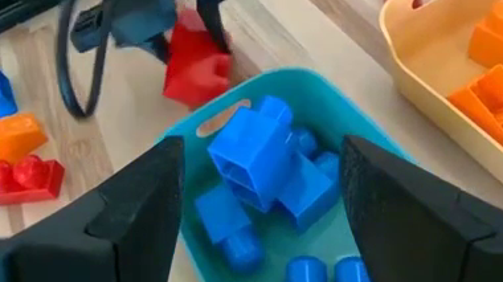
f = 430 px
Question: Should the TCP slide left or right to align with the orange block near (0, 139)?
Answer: Looks like left.

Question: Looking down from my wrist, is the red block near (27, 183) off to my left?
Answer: Yes.

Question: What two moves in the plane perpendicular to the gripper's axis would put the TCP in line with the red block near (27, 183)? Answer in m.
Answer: The sideways and vertical offset from the gripper's axis to the red block near (27, 183) is 0.185m to the left and 0.160m down.

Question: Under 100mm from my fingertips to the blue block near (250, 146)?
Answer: No.

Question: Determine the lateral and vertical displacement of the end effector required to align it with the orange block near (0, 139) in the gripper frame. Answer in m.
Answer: Go 0.222m to the left and 0.137m down.

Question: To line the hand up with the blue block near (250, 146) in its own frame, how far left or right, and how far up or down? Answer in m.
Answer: The gripper should go 0.006m to the right and 0.075m down.

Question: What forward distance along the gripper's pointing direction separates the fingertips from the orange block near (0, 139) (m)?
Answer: Roughly 0.261m ahead of the tips.

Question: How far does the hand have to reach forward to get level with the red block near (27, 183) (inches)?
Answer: Approx. 8.8in.

